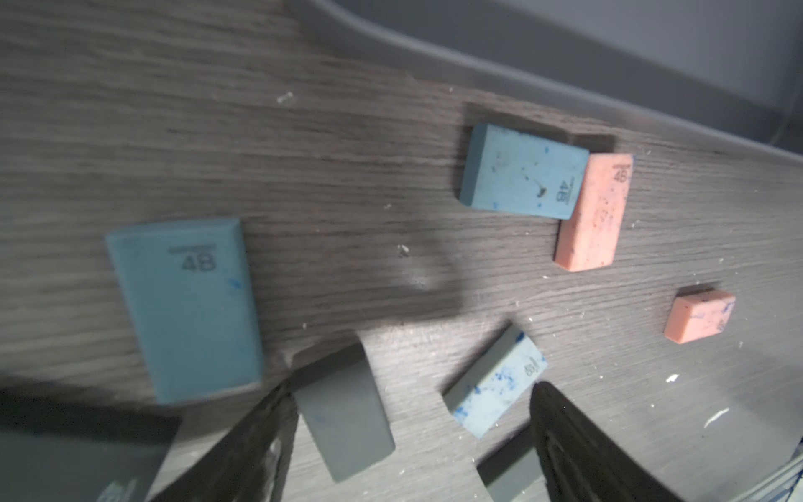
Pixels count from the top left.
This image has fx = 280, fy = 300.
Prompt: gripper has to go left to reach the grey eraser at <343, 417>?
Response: yes

